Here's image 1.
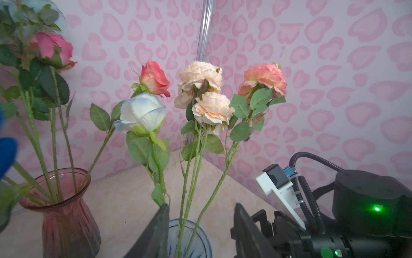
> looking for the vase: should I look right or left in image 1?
left
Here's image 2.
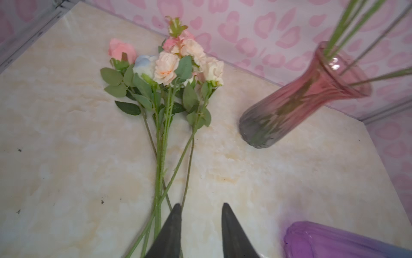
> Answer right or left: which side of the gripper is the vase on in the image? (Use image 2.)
right
